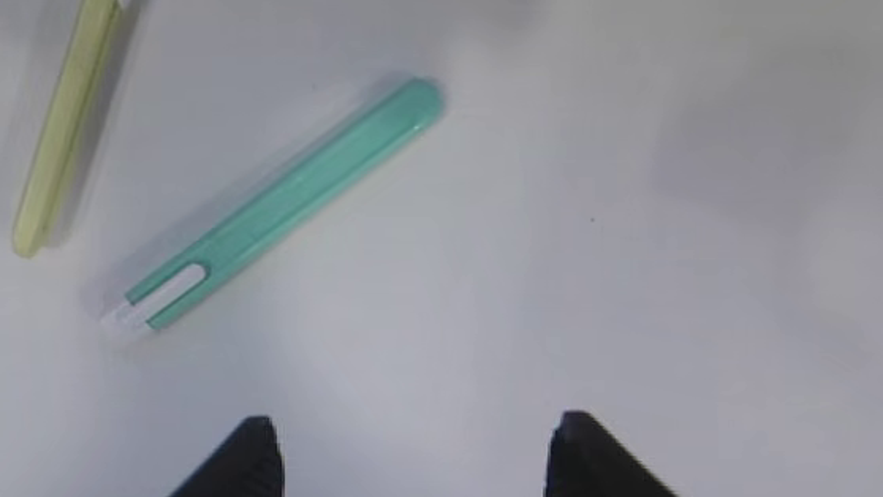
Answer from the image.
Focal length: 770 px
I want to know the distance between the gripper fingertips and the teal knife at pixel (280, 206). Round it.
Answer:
14 cm
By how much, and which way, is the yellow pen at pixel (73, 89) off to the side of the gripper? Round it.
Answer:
Left: 10 cm
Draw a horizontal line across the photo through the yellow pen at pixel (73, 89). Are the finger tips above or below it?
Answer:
Below
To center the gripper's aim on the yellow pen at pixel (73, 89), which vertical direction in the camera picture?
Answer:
Up
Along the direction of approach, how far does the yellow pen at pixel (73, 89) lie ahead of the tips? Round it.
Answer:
13 cm
